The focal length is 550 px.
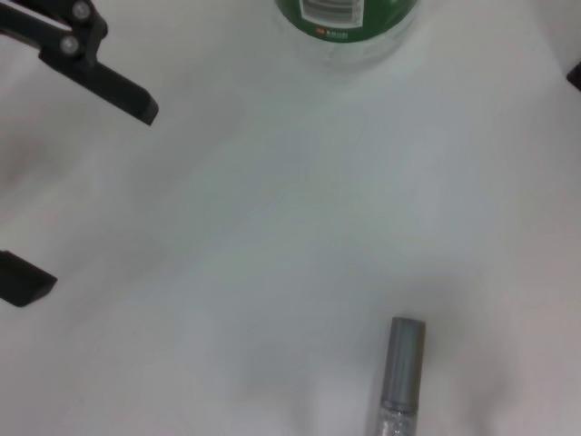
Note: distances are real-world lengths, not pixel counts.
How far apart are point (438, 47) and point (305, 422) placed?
0.520ft

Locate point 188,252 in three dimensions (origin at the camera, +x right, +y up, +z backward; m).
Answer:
(-0.044, -0.013, -0.225)

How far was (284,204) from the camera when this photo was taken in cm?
22.4

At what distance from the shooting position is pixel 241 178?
227 millimetres

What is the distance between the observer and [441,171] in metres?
0.22

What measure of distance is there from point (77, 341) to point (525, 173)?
7.50 inches

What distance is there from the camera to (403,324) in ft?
0.67

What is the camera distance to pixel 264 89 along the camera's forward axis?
23.0 cm

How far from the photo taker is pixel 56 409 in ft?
0.73

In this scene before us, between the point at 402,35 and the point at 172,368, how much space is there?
0.16 metres

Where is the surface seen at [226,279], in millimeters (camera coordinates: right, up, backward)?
(-28, -24, -222)

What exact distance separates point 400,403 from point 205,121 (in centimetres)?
13.5

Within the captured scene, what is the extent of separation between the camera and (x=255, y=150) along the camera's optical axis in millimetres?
228

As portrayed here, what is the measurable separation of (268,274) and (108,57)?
0.382 ft

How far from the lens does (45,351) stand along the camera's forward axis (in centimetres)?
22.5

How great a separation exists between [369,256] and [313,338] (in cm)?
3.9

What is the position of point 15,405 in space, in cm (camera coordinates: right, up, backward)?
(-11.3, -7.5, -22.4)

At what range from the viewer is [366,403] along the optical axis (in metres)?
0.21
